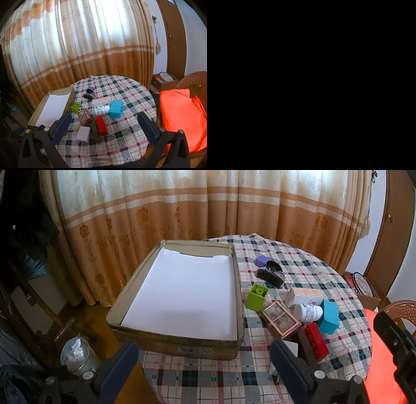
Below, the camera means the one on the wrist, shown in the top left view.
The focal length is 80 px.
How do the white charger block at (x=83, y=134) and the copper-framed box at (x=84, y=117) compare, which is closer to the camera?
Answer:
The nearer one is the white charger block.
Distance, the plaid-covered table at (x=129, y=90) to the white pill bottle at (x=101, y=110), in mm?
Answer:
~179 millimeters
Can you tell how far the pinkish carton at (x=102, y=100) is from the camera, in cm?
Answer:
It's 30.7 centimeters away.
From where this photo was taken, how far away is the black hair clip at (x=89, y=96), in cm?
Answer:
Approximately 37.9 centimeters.
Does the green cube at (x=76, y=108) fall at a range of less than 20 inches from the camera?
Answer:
yes
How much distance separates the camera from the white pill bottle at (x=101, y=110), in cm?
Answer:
It's 27.8 centimeters away.
